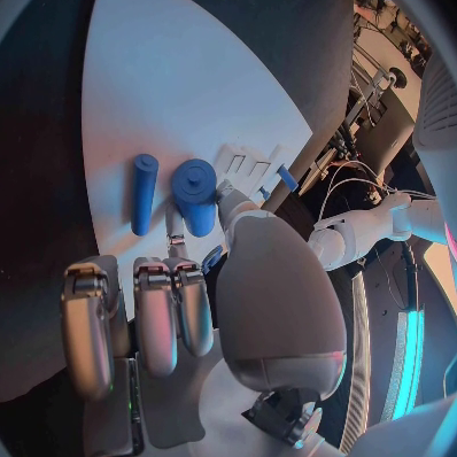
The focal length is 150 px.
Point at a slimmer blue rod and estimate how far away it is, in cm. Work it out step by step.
Position in the image: (144, 192)
Opposite edges: (142, 236), (146, 154)
Size in the image = sqrt((146 - 142)^2 + (236 - 154)^2) = 82 px
Physical size: about 4.9 cm
Depth = focal length * physical size / size in the image = 150 * 4.9 / 82 = 9.0 cm
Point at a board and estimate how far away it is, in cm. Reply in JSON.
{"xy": [184, 94], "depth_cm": 7.1}
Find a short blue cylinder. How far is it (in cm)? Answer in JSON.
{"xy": [195, 191], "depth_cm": 11.5}
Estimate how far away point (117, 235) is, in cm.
10.9
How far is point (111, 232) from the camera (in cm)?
10.2
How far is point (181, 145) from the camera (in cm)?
9.7
